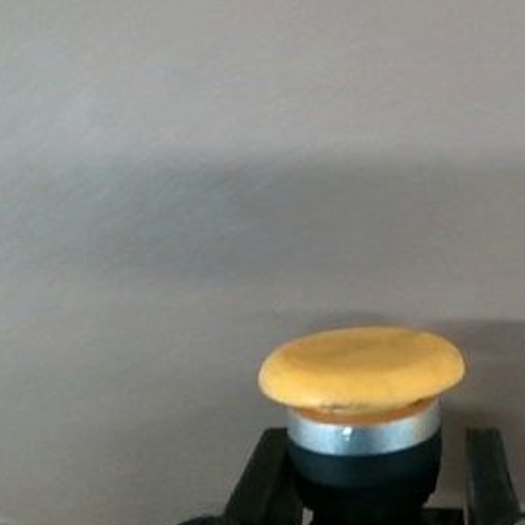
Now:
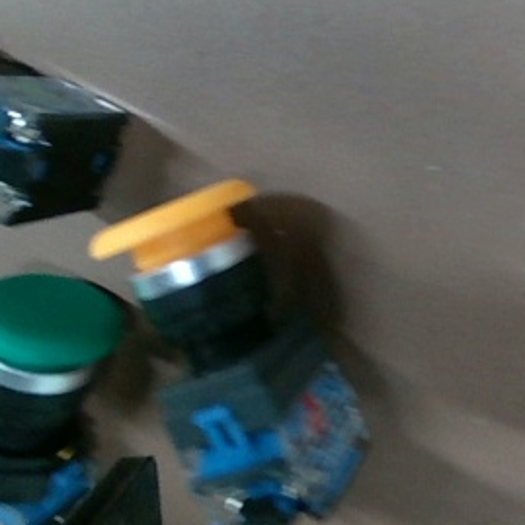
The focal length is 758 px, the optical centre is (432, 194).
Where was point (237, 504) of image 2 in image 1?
out of view
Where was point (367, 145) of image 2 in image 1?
[189, 482]
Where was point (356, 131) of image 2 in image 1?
[175, 473]
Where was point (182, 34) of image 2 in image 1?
[1, 436]
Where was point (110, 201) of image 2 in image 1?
out of view
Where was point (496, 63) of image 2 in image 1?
hidden
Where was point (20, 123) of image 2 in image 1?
out of view
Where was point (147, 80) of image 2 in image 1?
out of view
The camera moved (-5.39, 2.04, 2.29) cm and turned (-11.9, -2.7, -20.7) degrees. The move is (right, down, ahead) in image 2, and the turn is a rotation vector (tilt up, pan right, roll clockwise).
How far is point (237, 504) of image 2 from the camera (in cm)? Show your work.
In image 1: out of view, so can't triangulate
Estimated depth ≈ 17.2 cm
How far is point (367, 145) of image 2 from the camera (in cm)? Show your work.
In image 1: (189, 482)
Lens distortion: small
Corrected for the turn = (189, 482) rotated by (11.9, 2.7, 20.7) degrees = (183, 223)
Disparity in x = 183 - 367 = -184 px
Pixels from centre = 183 - 432 = -249 px
Depth = (focal length × move right - pixels from centre × move ahead) / disparity = (758 × (-5.39) - (-249) × 2.29) / (-184) = (-4085.62 - (-570.21)) / (-184) = -3515.41 / (-184) = 19.1 cm
